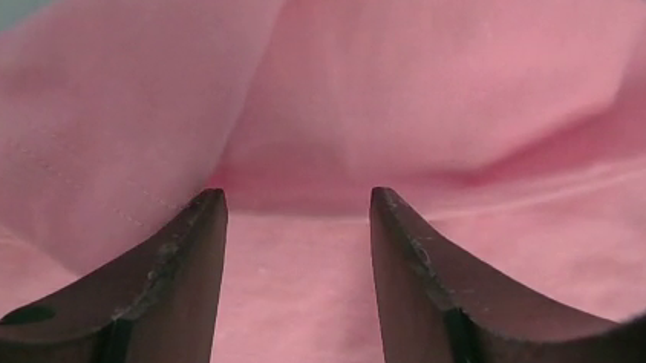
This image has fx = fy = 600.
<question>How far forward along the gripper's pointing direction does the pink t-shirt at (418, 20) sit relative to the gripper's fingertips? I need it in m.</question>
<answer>About 0.037 meters</answer>
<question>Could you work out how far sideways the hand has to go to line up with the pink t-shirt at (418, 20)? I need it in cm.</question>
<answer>Right: 3.2 centimeters</answer>
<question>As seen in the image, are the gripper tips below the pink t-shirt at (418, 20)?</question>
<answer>Yes</answer>
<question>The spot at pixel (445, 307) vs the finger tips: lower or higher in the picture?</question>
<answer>Lower</answer>
